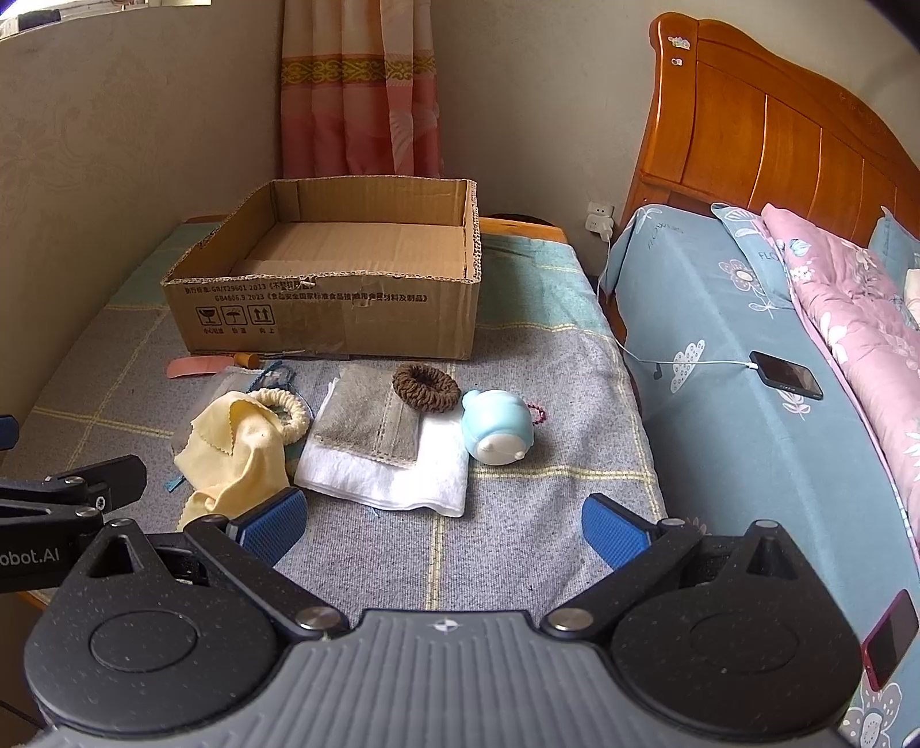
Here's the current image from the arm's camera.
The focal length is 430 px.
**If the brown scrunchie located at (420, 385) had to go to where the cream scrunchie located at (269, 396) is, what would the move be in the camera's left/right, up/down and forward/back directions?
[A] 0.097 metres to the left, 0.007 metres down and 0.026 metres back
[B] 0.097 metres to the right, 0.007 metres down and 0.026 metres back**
[A] 0.097 metres to the left, 0.007 metres down and 0.026 metres back

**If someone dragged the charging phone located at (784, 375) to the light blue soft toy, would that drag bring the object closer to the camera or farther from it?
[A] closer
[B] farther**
[A] closer

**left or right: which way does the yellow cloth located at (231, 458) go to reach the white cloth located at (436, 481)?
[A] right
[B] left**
[A] right

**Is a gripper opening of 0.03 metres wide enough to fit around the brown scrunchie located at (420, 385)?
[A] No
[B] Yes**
[A] No

